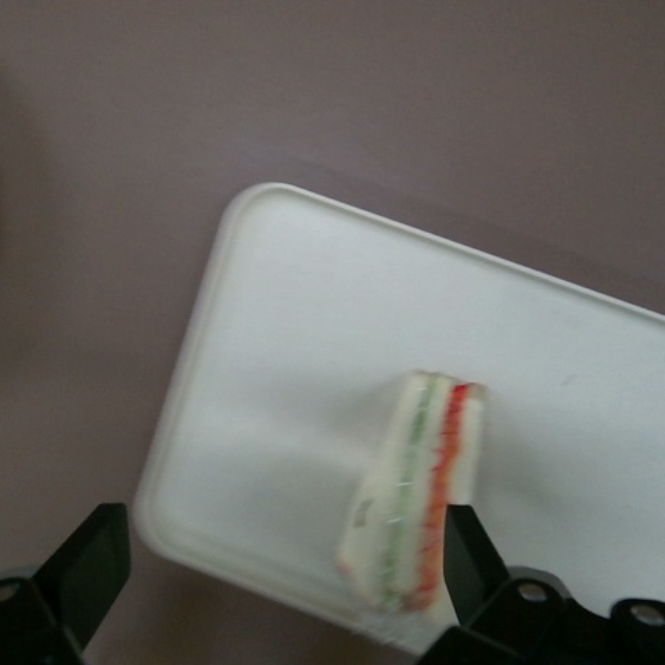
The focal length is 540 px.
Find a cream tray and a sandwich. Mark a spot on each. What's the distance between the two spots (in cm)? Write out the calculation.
Cream tray: at (301, 416), depth ≈ 35.9 cm
Sandwich: at (417, 506), depth ≈ 31.4 cm
Gap in the image plane ≈ 8.4 cm
Depth gap = 35.9 − 31.4 = 4.5 cm
Distance = √(gap in the image plane² + depth gap²) = √(8.4² + 4.5²) = 9.5 cm
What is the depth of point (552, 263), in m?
0.330
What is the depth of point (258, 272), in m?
0.350
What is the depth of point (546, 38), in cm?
31.6
